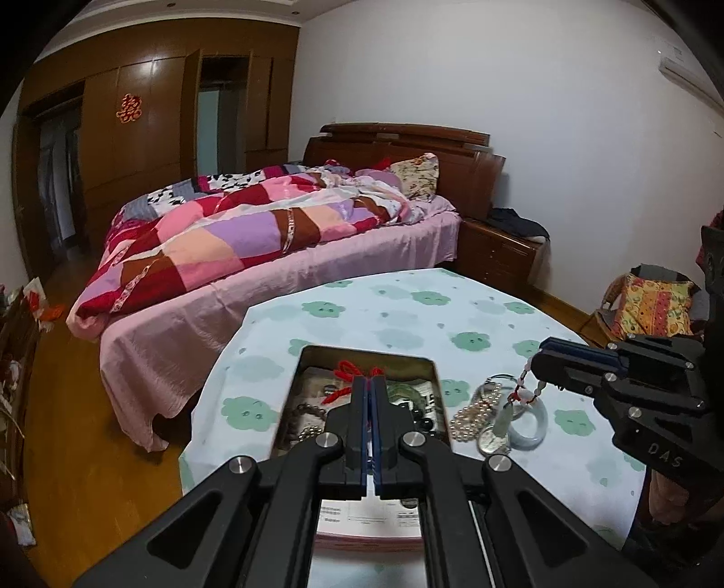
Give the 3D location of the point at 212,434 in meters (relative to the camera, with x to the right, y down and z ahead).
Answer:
(-0.153, 0.124, 0.231)

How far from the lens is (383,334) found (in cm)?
39.8

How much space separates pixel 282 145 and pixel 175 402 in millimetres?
3381

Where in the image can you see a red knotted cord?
(348,368)

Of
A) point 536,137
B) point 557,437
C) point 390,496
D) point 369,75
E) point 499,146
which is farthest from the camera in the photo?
point 369,75

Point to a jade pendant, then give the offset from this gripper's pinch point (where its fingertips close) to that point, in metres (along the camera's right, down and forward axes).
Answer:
(504, 418), offset (0.145, 0.075, 0.117)

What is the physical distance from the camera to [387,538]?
0.14 m

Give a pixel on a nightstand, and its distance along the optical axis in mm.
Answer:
(497, 253), 1532 mm

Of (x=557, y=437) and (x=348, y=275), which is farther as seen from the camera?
(x=348, y=275)

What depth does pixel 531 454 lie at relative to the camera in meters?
0.24

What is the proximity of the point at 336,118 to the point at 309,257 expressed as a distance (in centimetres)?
235.0

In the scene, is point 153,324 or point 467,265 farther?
point 467,265

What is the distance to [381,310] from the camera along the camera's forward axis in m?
0.45

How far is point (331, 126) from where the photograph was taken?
2353 mm

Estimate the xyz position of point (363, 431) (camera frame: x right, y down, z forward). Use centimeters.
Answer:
(-0.1, 3.8, 8.2)

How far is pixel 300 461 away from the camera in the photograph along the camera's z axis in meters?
0.07

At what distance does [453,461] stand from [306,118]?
3.63 metres

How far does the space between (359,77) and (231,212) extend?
7.338 feet

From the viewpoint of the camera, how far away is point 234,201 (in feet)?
3.33

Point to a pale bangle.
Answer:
(530, 432)

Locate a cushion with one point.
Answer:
(651, 302)

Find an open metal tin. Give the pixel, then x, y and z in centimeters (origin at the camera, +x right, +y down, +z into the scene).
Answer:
(432, 376), at (7.5, 7.1, 29.7)

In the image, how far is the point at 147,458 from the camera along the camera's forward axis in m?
0.66
